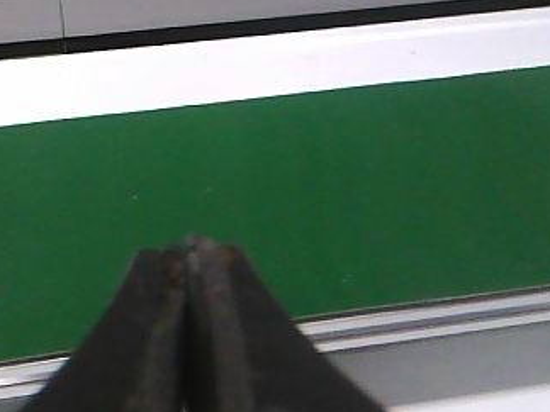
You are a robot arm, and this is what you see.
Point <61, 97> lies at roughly 557 millimetres from the camera.
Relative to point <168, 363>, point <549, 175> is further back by 331 millimetres.
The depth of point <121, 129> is 429 millimetres.
